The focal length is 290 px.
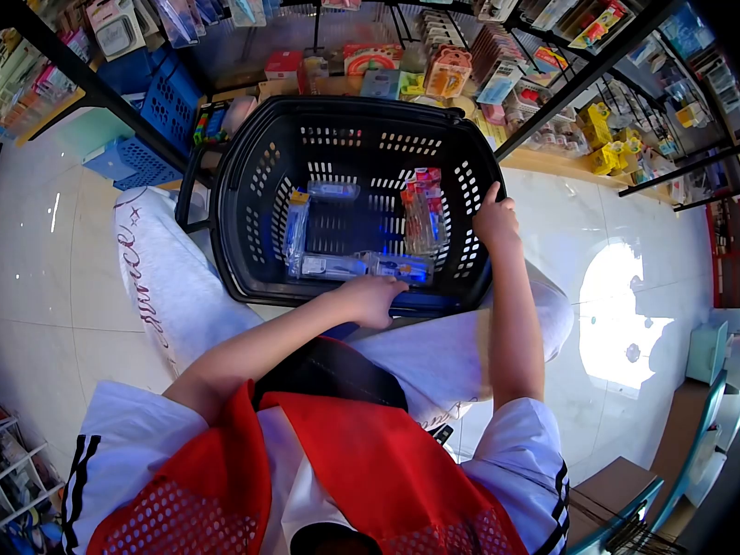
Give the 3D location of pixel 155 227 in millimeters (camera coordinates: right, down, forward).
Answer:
(-299, -71, 312)

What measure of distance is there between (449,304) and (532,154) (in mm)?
700

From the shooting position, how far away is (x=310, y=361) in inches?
13.41

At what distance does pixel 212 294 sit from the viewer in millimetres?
378

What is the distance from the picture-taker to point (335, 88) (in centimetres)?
70.1

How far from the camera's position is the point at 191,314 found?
0.346 m

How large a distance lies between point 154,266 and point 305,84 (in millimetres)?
667

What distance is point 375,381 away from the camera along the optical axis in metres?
0.356

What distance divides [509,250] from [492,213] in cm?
7.4

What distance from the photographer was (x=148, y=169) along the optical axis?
0.540 meters

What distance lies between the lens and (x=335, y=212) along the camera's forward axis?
2.492 feet

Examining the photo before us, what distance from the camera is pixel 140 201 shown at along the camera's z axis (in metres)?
0.298

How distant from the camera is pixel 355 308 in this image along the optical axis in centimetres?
37.3

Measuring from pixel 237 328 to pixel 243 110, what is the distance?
21.65 inches

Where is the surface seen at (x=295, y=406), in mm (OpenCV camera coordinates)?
(-60, 107, 213)

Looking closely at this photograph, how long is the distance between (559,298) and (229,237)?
1.722 ft

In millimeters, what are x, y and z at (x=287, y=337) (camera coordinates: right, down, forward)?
(-99, 73, 329)
